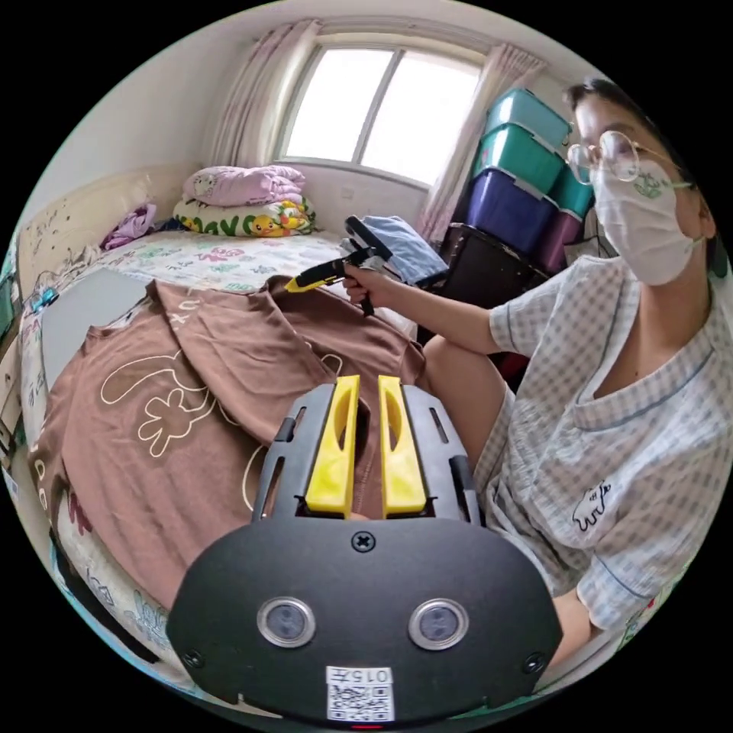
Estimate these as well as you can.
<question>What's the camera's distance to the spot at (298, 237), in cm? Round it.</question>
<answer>The camera is 159 cm from the spot at (298, 237).</answer>
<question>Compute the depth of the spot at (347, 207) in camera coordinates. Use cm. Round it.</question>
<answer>Close to 180 cm.</answer>
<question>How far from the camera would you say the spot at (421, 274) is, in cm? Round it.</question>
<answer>Maybe 104 cm.</answer>
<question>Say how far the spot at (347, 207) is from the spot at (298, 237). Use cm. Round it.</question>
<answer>Looks like 68 cm.</answer>
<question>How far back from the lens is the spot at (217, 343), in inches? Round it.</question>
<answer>Estimated at 18 in.</answer>
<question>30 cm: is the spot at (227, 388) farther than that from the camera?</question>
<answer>Yes</answer>
